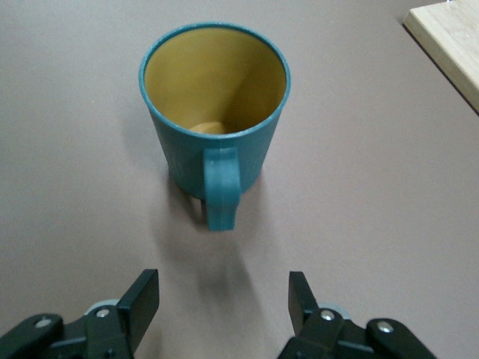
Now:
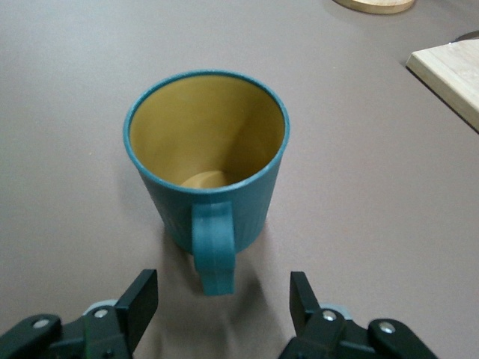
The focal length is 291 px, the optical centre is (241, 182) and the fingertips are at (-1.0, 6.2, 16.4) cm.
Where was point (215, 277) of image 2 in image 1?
[220, 214]
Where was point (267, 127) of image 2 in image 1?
[269, 81]
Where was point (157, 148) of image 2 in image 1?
[167, 95]
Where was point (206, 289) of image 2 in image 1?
[212, 225]
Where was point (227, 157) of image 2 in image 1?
[227, 109]
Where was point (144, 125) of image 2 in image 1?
[156, 73]
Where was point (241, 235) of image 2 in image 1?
[243, 178]
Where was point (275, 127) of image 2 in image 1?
[276, 82]
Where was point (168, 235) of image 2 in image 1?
[172, 179]
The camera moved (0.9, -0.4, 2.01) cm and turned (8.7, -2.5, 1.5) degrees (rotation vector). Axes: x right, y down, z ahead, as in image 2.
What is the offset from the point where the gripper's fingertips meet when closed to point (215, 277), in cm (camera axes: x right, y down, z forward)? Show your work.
Match in image 1: (220, 214)
Lens distortion: small
With the camera's turn undone = (220, 214) rotated by (-8.7, 2.5, -1.5) degrees = (234, 260)
Disparity in x = 234 - 215 = 19 px
Pixels from centre = 234 - 241 = -7 px
Depth = (focal length * move right - pixels from centre * move ahead) / disparity = (291 * 0.9 - (-7) * 2.01) / 19 = (261.9 - (-14.07)) / 19 = 275.97 / 19 = 14.5 cm
Right of the camera = (x - centre x) * depth / focal length = (215 - 241) * 14.5 / 291 = -1.3 cm
Down from the camera = (y - centre y) * depth / focal length = (277 - 182) * 14.5 / 291 = 4.7 cm
From the fingertips = (right, down, depth) - fingertips = (-1.3, 4.7, 14.5) - (-1.0, 6.2, 16.4) = (-0.3, -1.5, -1.9) cm
Between the fingers? maybe
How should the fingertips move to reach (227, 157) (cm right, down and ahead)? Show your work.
Match in image 1: (227, 109)
Lens distortion: small
With the camera's turn undone = (227, 109) rotated by (-8.7, 2.5, -1.5) degrees = (239, 155)
Disparity in x = 239 - 227 = 12 px
Pixels from centre = 239 - 241 = -2 px
Depth = (focal length * move right - pixels from centre * move ahead) / disparity = (291 * 0.9 - (-2) * 2.01) / 12 = (261.9 - (-4.02)) / 12 = 265.92 / 12 = 22.2 cm
Right of the camera = (x - centre x) * depth / focal length = (227 - 241) * 22.2 / 291 = -1.1 cm
Down from the camera = (y - centre y) * depth / focal length = (157 - 182) * 22.2 / 291 = -1.9 cm
From the fingertips = (right, down, depth) - fingertips = (-1.1, -1.9, 22.2) - (-1.0, 6.2, 16.4) = (-0.1, -8.1, 5.8) cm
Between the fingers? no
